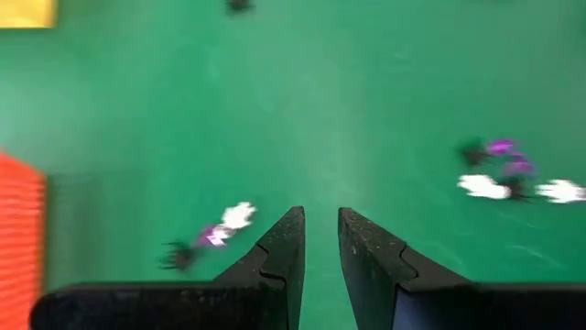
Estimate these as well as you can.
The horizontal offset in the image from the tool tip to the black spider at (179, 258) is 108 mm left.
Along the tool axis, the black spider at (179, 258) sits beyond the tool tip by 111 mm.
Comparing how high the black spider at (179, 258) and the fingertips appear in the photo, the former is lower.
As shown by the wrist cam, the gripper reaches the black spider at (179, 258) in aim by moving down.
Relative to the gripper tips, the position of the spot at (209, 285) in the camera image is lower.
